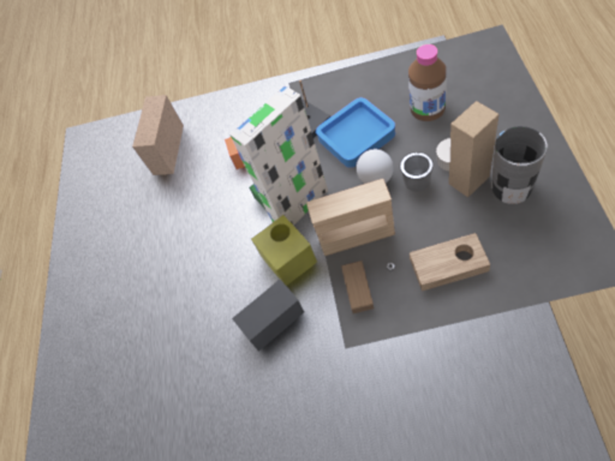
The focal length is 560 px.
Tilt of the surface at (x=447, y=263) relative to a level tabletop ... 0 degrees
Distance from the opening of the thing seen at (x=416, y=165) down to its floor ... 1.3 inches
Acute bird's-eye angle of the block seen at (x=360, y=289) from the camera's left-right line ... 80 degrees
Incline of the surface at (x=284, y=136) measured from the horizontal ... 90 degrees
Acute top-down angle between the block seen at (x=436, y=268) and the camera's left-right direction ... 13 degrees
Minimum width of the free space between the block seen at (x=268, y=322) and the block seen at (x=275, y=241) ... 0.4 inches
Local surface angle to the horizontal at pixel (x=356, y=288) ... 0 degrees
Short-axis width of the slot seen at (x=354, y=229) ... 1.2 inches
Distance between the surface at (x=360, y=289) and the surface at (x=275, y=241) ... 5.5 inches
